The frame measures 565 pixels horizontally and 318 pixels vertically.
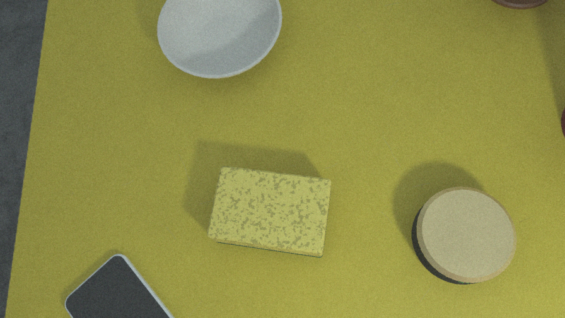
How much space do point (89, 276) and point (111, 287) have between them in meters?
0.026

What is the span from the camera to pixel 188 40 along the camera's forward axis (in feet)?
1.699

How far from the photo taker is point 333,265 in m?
0.428

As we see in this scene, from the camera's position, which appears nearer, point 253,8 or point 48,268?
point 48,268

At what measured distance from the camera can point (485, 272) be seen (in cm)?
38.0

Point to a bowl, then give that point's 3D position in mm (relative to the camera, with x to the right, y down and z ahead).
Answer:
(218, 35), at (-74, -144, 520)

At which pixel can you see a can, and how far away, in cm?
(463, 236), 39.2 cm

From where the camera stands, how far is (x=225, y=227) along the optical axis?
413 mm

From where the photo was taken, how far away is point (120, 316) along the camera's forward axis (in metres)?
0.425

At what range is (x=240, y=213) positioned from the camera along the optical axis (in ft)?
1.365

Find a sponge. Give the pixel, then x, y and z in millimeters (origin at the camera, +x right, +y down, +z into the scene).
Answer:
[270, 211], at (-11, 48, 414)

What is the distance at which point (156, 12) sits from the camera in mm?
544

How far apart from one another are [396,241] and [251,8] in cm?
30.6

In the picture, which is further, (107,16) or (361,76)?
(107,16)

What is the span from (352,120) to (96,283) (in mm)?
304

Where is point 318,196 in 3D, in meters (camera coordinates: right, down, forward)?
(0.033, 0.035, 0.414)

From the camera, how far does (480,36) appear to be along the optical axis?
0.491 metres

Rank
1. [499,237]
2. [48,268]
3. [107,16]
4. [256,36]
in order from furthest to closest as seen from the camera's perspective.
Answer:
[107,16]
[256,36]
[48,268]
[499,237]

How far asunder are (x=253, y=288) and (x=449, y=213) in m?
0.194

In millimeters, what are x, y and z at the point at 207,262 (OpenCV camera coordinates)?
(-73, 101, 441)
